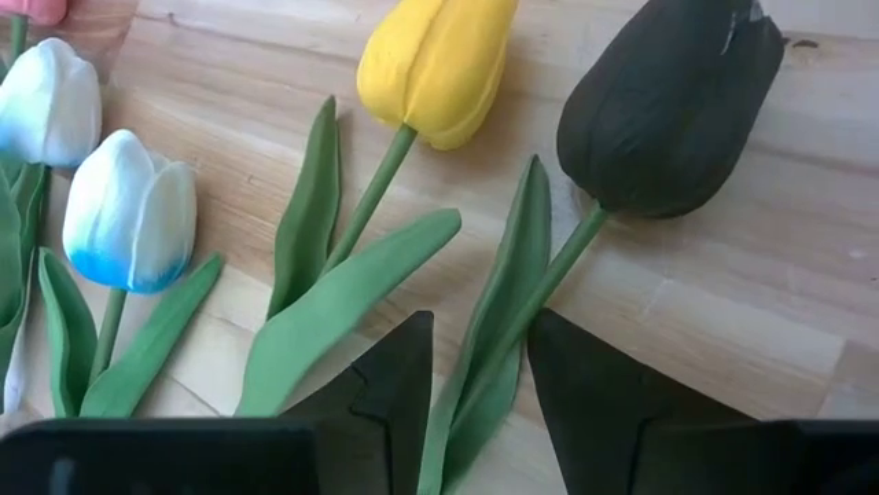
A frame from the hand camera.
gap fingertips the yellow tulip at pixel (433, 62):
6.1cm.
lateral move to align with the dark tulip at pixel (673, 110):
Right 2.6cm.
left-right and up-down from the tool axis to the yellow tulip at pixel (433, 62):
Left 1.2cm, up 6.0cm.
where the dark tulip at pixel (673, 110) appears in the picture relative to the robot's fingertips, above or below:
Above.
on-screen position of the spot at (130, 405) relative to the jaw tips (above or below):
Below.
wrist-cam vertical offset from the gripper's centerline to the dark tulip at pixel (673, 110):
Up 5.2cm.
